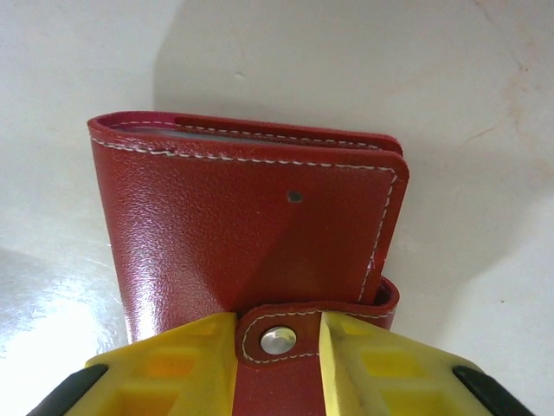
**how far the small stud at column 295, row 197 from the card holder at column 252, row 234
Report lengths in centimetres.**
1.3 centimeters.

**Which is nearest the camera out of point column 71, row 270 and point column 183, row 294?**
Point column 183, row 294.

**What's the distance from my viewpoint to the card holder at column 252, row 234? Report lengths in centimetres.**
7.8 centimeters.

**The small stud at column 295, row 197 closer than 18 centimeters to the lens? Write 1 for yes and 0 for no.**
1

**What depth would a depth sensor at the camera report for point column 308, row 176? Report lengths in centimetres.**
7.2 centimeters.

**Could you estimate how far point column 420, row 303 is from the camera? Report lengths in centimetres.**
10.4 centimeters.

**For this image, determine the depth of point column 173, row 283. Report lengths in centimetres.**
8.5 centimeters.

**What is the direct line distance between point column 71, row 270 and point column 173, row 283? Report lengths in centimetres.**
6.0 centimeters.

